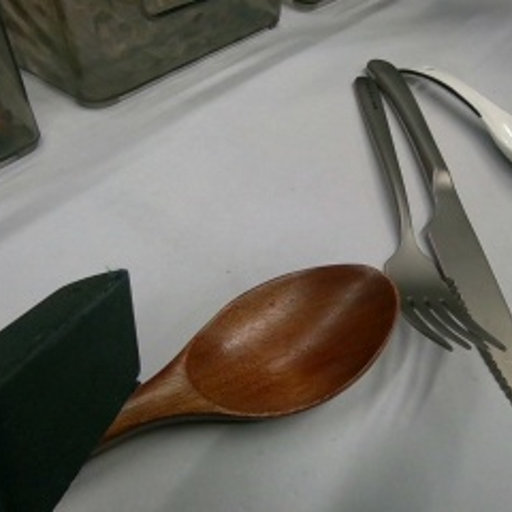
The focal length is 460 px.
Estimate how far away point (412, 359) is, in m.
0.150
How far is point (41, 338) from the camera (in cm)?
6.0
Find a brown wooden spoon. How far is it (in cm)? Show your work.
Location: (295, 342)
Endpoints: (226, 307), (263, 417)
Apparent size = sqrt((263 - 226)**2 + (417 - 307)**2) = 116 px
Real size ~ 3.4 cm
Depth = focal length * real size / apparent size = 460 * 3.4 / 116 = 13.5 cm
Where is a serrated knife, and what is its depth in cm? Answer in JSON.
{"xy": [476, 289], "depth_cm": 17.0}
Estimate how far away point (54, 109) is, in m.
0.207
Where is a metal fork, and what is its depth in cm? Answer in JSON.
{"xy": [402, 225], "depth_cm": 18.8}
